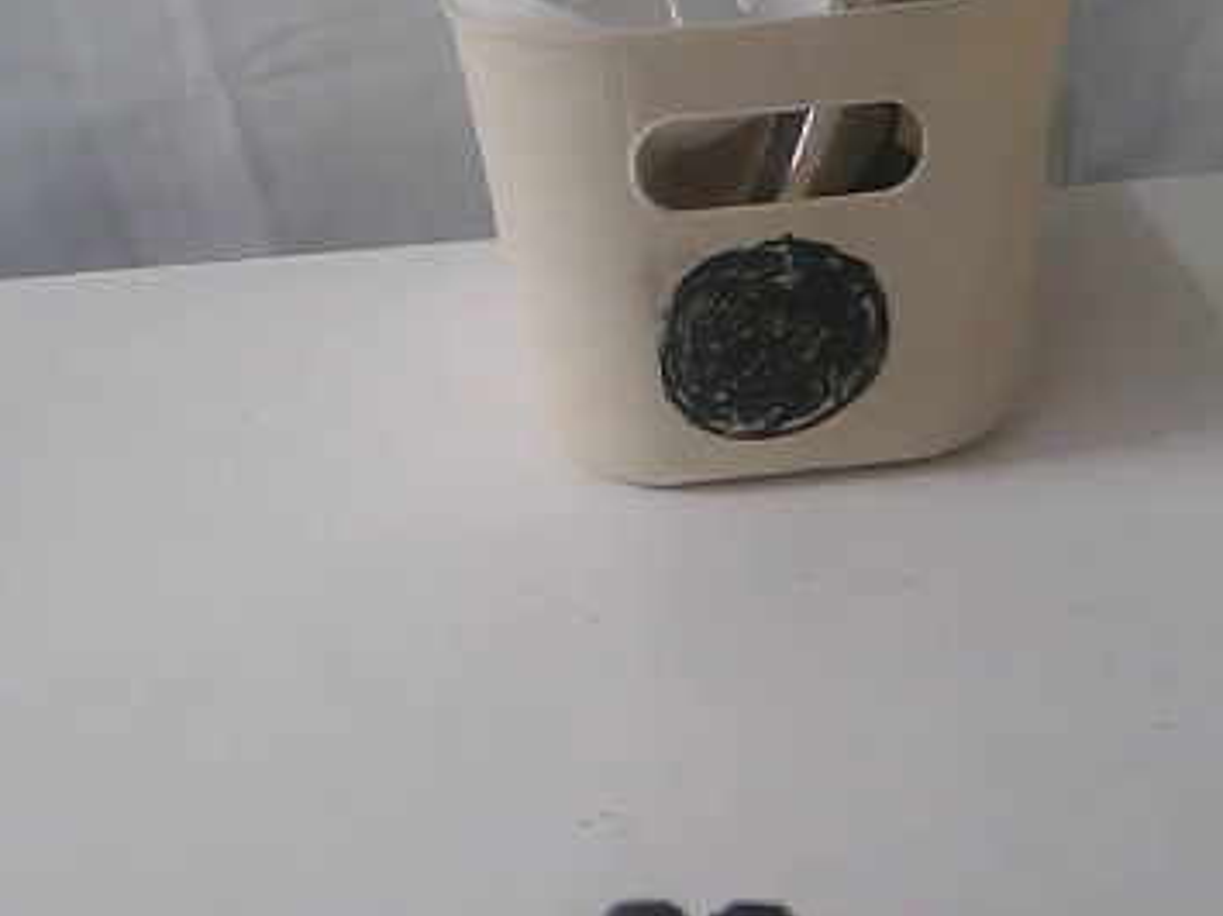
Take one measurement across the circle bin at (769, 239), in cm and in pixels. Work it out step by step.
True size ≈ 15.7 cm
Opposite edges: (491, 183), (1050, 124)
Size in pixels = √((1050 − 491)² + (183 − 124)²) = 562 px
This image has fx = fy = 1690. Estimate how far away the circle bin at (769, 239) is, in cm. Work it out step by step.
Distance from the camera = focal length × true size / size in pixels = 1690 × 15.7 / 562 = 47.2 cm
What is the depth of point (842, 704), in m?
0.428
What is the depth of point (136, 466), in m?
0.570
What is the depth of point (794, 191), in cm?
46.6
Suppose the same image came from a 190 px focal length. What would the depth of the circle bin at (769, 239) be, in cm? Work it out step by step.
Distance from the camera = focal length × true size / size in pixels = 190 × 15.7 / 562 = 5.3 cm
